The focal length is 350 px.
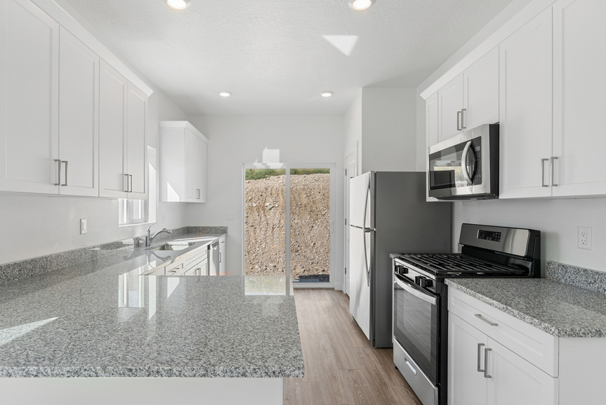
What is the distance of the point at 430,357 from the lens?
2.19 meters

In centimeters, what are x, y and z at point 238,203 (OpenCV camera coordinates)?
(-98, 2, 525)

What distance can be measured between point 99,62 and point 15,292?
130cm

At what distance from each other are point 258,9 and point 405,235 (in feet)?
7.04

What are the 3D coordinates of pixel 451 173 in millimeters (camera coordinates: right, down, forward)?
(1002, -198, 2471)

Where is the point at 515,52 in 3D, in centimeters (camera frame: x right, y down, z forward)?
(111, -79, 193)

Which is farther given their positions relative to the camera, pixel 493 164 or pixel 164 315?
pixel 493 164

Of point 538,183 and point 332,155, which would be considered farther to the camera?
point 332,155

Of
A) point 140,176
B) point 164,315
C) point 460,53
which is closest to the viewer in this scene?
point 164,315

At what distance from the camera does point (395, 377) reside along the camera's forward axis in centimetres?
268

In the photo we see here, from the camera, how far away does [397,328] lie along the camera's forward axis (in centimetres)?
279

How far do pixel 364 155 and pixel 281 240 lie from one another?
1.99 m

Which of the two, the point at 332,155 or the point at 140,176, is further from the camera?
the point at 332,155

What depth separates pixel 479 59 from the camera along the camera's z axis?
89.4 inches

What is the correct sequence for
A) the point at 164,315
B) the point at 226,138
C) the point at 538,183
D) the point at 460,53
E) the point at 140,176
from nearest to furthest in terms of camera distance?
the point at 164,315 < the point at 538,183 < the point at 140,176 < the point at 460,53 < the point at 226,138

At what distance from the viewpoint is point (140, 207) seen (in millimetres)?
3643

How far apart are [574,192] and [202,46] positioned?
8.89 feet

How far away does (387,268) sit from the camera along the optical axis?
10.5ft

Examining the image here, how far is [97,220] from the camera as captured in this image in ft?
8.92

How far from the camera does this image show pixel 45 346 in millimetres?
919

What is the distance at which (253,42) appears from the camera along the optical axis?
9.41 feet

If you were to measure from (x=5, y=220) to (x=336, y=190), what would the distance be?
4137 millimetres

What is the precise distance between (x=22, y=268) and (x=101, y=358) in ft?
4.70
